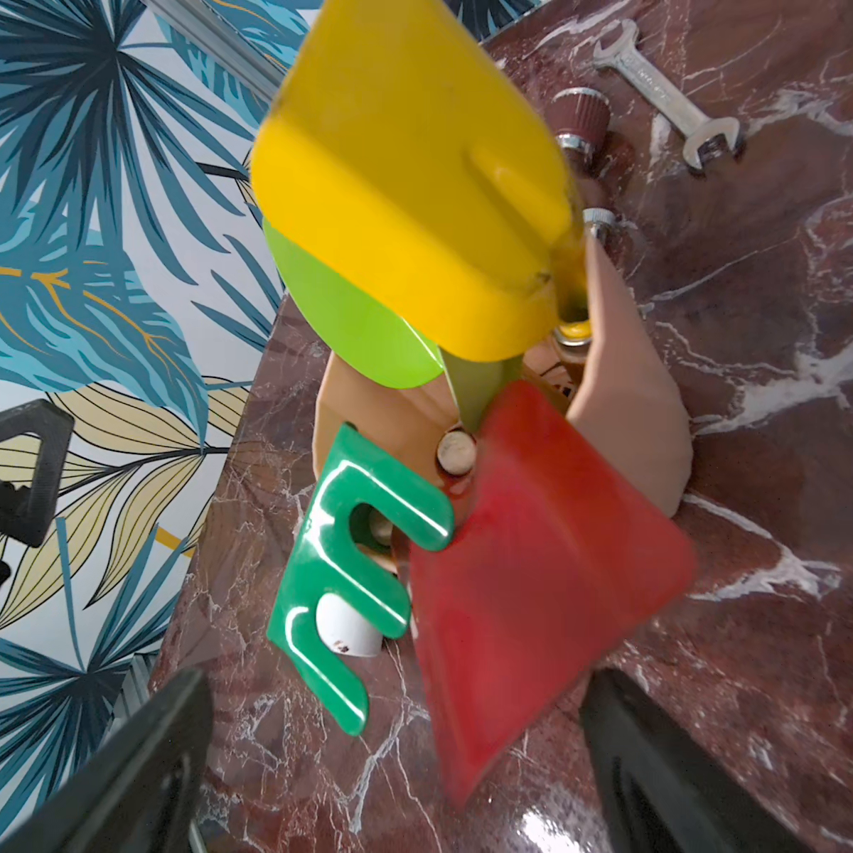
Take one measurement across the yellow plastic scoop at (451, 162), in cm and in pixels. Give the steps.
Actual span ≈ 5.7 cm
Opposite edges: (361, 289), (509, 83)
Span in pixels = √((509 − 361)² + (289 − 83)²) = 254 px
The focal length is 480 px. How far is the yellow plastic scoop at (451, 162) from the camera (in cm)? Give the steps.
Distance = focal length × actual span / span in pixels = 480 × 5.7 / 254 = 10.8 cm
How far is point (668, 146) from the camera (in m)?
0.27
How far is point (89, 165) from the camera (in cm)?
54.4
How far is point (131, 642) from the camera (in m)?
0.64
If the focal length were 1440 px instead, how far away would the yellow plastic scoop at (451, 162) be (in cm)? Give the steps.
Distance = focal length × actual span / span in pixels = 1440 × 5.7 / 254 = 32.3 cm
